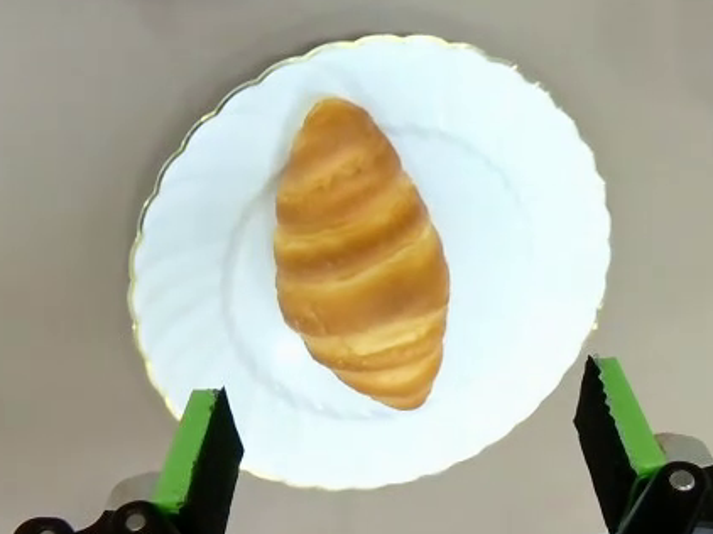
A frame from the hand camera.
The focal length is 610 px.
What width must the gripper clear to close on the bread at 359,252 (centimetres)?

Roughly 6.6cm.

Let me know the length of the bread at 359,252. Answer in centimetres.

Roughly 12.0cm.

Need depth of the bread at 359,252 from the camera. Answer in centimetres.

Roughly 22.2cm.

